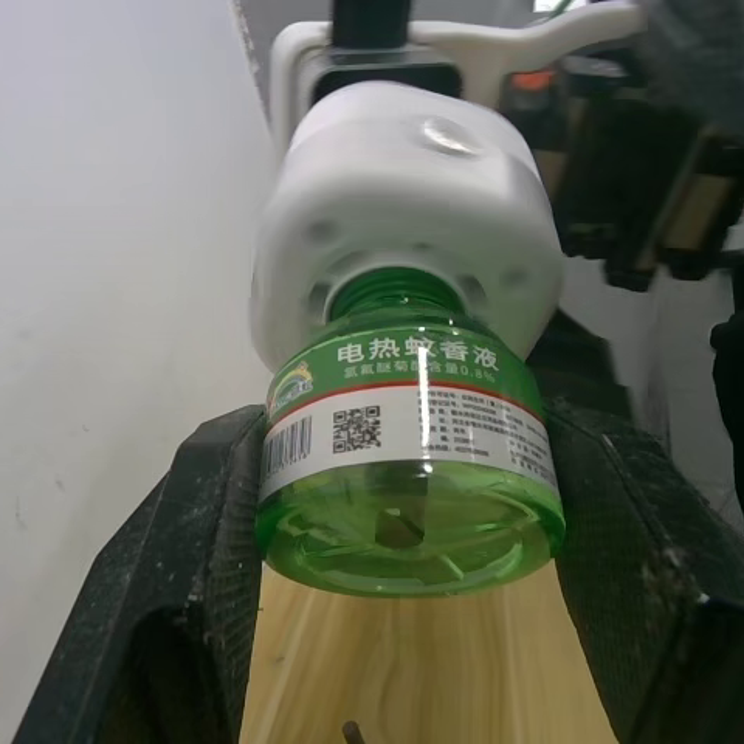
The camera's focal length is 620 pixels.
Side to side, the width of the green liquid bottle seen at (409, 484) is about 3.6 centimeters.
